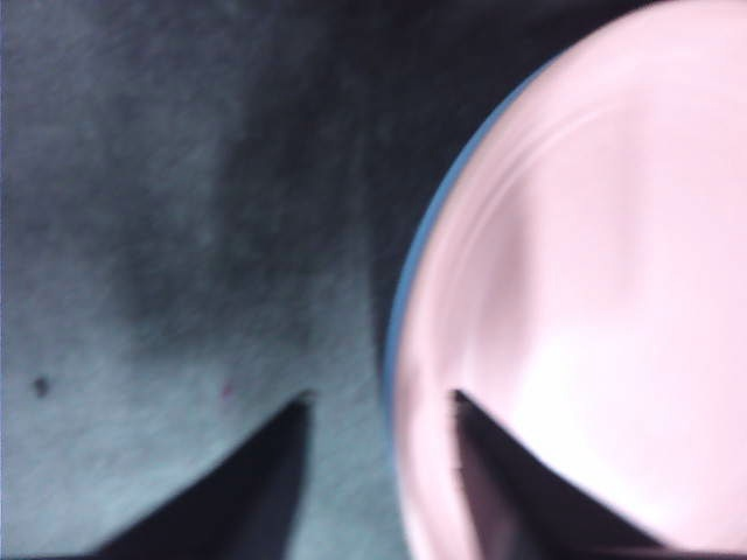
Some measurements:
Operator: how far till the fingertips are even with the pink plate @ (584, 293)
Give it in cm. Roughly is fine. Write numbers in words.
Robot: five centimetres
Operator: What left-right shift would put the TCP in line with the pink plate @ (584, 293), in cm? Roughly is fine. Write numbers in words.
Robot: right by six centimetres
